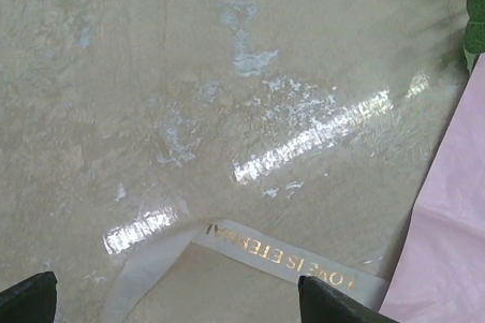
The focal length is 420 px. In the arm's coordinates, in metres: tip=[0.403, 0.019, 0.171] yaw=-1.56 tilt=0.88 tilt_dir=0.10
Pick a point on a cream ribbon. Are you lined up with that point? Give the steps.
Cream ribbon: pixel (238, 243)
Where the gripper would land if it went straight down: (205, 256)
Error right in the image ~ 0.024 m
Error up in the image ~ 0.010 m
Image right, in the arm's axes = (cos(yaw), sin(yaw)) = (cos(-1.56), sin(-1.56)) = (0.011, -1.000)
Image up, in the arm's axes = (-sin(yaw), cos(yaw)) = (1.000, 0.011)
Move = error right * image right + error up * image up = 0.024 * (0.011, -1.000) + 0.010 * (1.000, 0.011) = (0.010, -0.024) m
Target = tip + move = (0.403, 0.019) + (0.010, -0.024) = (0.413, -0.005) m
Distance to move = sqrt(0.010**2 + (-0.024)**2) = 0.026 m
Lined up (within 0.02 m)? 0.026 >= 0.02, so no
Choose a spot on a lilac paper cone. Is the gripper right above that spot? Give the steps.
Lilac paper cone: pixel (463, 289)
Where the gripper would land if it went straight down: (205, 256)
Error right in the image ~ 0.183 m
Error up in the image ~ -0.022 m
Image right, in the arm's axes = (cos(yaw), sin(yaw)) = (cos(-1.56), sin(-1.56)) = (0.011, -1.000)
Image up, in the arm's axes = (-sin(yaw), cos(yaw)) = (1.000, 0.011)
Move = error right * image right + error up * image up = 0.183 * (0.011, -1.000) + (-0.022) * (1.000, 0.011) = (-0.020, -0.183) m
Target = tip + move = (0.403, 0.019) + (-0.020, -0.183) = (0.383, -0.164) m
Distance to move = sqrt((-0.020)**2 + (-0.183)**2) = 0.184 m
Lined up (within 0.02 m)? 0.184 >= 0.02, so no
